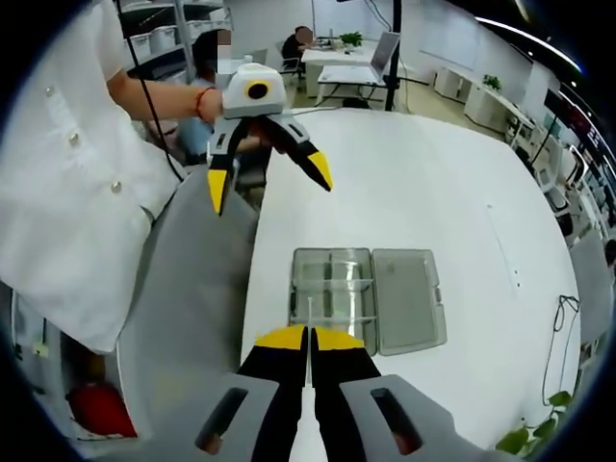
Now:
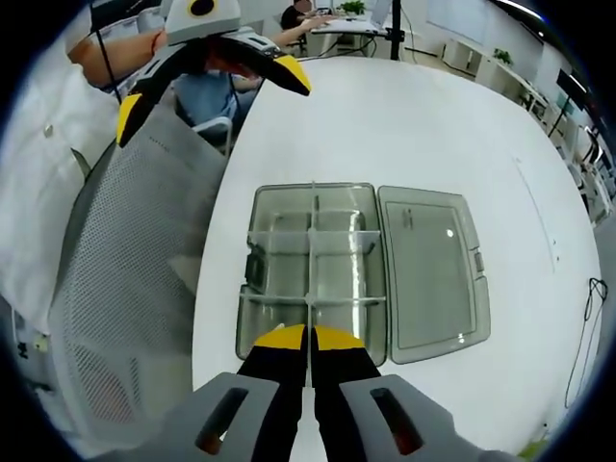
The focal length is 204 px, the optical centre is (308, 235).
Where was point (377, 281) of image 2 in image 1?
[370, 307]
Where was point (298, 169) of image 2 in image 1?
[315, 228]
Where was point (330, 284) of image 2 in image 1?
[339, 310]
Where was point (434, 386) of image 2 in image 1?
[411, 376]
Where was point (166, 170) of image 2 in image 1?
[215, 223]
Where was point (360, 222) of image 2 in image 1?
[358, 269]
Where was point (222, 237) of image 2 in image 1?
[262, 277]
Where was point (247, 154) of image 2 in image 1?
[274, 211]
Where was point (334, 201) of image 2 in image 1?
[342, 256]
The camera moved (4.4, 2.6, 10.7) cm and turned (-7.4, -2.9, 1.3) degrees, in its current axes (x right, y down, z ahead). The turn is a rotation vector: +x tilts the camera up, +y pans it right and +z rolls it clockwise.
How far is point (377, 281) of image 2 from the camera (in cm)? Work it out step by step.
In image 1: (370, 307)
Lens distortion: small
Corrected for the turn = (370, 307) rotated by (7.4, 2.9, -1.3) degrees = (380, 278)
Parallax in x = 380 - 377 = 3 px, too small to triangulate
Estimated depth ≈ 16.9 cm
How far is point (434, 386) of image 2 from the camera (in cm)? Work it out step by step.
In image 1: (411, 376)
Lens distortion: too large to triangulate
Estimated depth ≈ 13.4 cm
